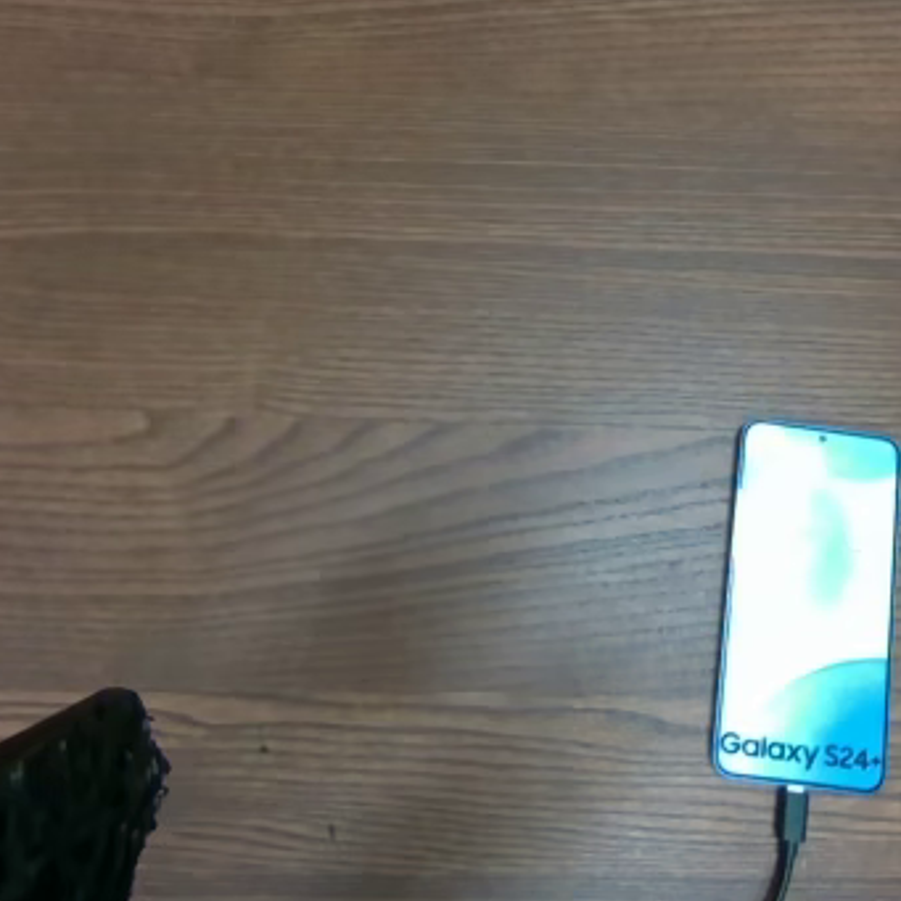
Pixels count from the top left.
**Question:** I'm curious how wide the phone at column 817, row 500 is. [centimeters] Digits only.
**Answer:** 7.4

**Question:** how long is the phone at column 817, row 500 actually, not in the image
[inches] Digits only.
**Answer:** 6.2

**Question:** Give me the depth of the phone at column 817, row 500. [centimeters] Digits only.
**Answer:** 39.3

